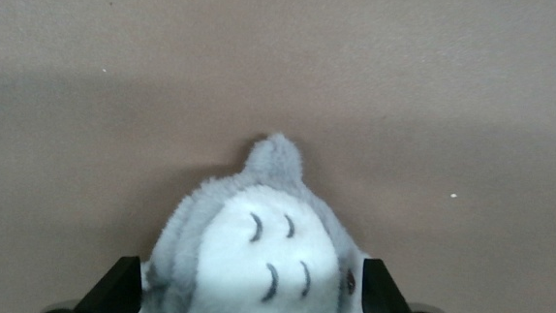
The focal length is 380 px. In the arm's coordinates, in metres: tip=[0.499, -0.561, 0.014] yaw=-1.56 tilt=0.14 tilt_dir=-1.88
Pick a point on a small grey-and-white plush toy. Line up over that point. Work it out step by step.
Small grey-and-white plush toy: pixel (254, 268)
Where the gripper would land: (251, 279)
Offset right in the image ≈ -0.001 m
Offset up in the image ≈ 0.021 m
Image right, in the arm's axes = (cos(yaw), sin(yaw)) = (cos(-1.56), sin(-1.56)) = (0.011, -1.000)
Image up, in the arm's axes = (-sin(yaw), cos(yaw)) = (1.000, 0.011)
Move = offset right · image right + offset up · image up = -0.001 · (0.011, -1.000) + 0.021 · (1.000, 0.011) = (0.021, 0.001) m
Goal = tip + move = (0.499, -0.561) + (0.021, 0.001) = (0.520, -0.560) m
Distance to move = √(0.021² + 0.001²) = 0.021 m
Already lined up (within 0.02 m)? 0.021 ≥ 0.02, so no
